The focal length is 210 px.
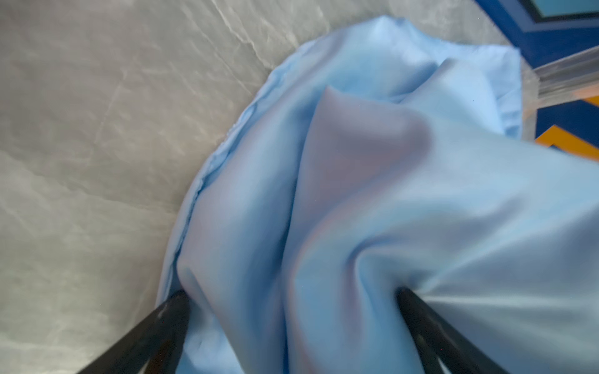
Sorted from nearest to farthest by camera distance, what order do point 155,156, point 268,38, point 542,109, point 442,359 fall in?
point 442,359, point 155,156, point 268,38, point 542,109

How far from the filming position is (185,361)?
0.302ft

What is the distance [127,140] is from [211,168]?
0.117 feet

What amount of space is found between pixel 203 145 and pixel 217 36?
0.174 feet

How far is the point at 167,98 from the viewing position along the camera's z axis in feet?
0.312

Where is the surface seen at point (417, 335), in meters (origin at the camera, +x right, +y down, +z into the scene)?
(0.044, 0.052, 0.082)

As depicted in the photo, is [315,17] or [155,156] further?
[315,17]

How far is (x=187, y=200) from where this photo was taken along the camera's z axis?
0.318ft

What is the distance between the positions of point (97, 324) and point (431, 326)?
5.06 inches

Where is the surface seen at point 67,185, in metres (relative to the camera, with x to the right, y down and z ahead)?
(-0.092, -0.001, 0.080)

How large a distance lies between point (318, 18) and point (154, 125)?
11.3cm

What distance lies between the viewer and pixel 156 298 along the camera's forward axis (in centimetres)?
9.3

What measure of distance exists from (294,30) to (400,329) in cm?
15.2

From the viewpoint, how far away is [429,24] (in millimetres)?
183

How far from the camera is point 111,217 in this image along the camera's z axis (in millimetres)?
86

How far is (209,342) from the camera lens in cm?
9.5

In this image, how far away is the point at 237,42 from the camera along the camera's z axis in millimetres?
109

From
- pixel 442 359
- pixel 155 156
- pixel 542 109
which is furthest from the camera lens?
pixel 542 109

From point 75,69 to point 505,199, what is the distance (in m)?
0.173

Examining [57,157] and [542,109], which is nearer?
[57,157]

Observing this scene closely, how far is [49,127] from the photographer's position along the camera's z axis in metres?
0.078

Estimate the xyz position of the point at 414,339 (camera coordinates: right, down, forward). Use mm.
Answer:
(45, 56, 85)
